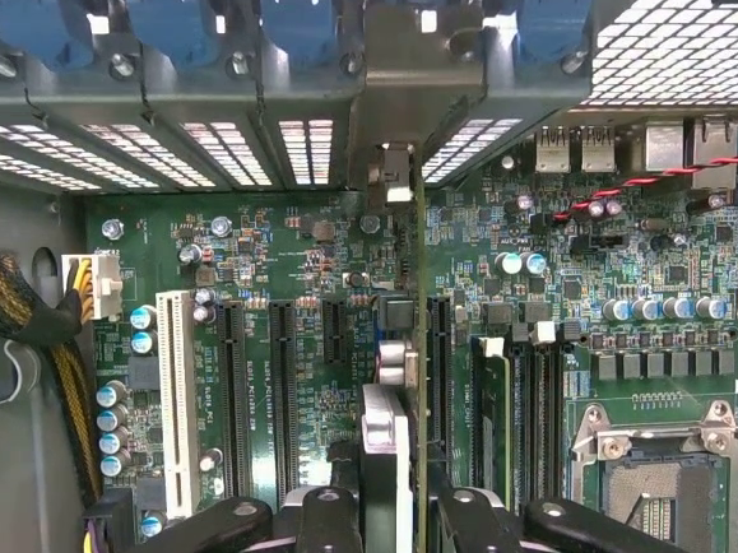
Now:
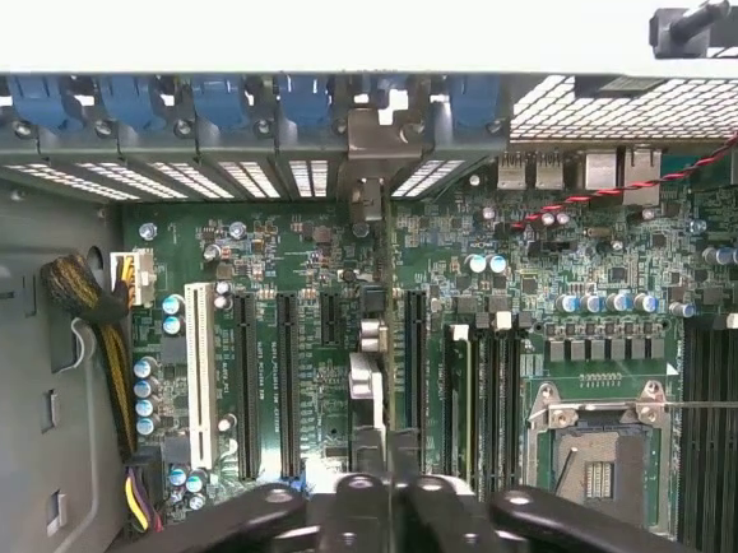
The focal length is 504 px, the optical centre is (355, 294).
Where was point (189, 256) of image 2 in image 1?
[163, 259]
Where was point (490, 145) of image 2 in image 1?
[566, 91]
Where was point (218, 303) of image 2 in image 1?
[198, 315]
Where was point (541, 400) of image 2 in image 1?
[587, 426]
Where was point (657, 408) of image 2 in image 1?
[726, 433]
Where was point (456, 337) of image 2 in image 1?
[489, 352]
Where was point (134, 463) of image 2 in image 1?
[96, 513]
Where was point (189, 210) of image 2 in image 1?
[162, 203]
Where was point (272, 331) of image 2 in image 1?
[264, 348]
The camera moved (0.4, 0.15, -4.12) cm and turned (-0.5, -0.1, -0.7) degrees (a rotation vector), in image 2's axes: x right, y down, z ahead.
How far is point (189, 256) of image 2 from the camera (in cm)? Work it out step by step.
In image 1: (163, 259)
Lens distortion: small
Without the rotation = (163, 259) rotated by (0.5, 0.1, 0.7) degrees = (164, 252)
Parallax in x = 164 − 189 = -25 px
Pixels from centre = 164 − 355 = -191 px
Depth = (focal length × move right − pixels from centre × move ahead) / parallax = (504 × 0.4 − (-191) × (-4.12)) / (-25) = (201.6 − 786.92) / (-25) = -585.32 / (-25) = 23.4 cm
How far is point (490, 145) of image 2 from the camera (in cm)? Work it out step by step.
In image 1: (566, 91)
Lens distortion: small
Without the rotation = (566, 91) rotated by (0.5, 0.1, 0.7) degrees = (570, 88)
Parallax in x = 570 − 490 = 80 px
Pixels from centre = 570 − 355 = 215 px
Depth = (focal length × move right − pixels from centre × move ahead) / parallax = (504 × 0.4 − 215 × (-4.12)) / 80 = (201.6 − (-885.8)) / 80 = 1087.4 / 80 = 13.6 cm
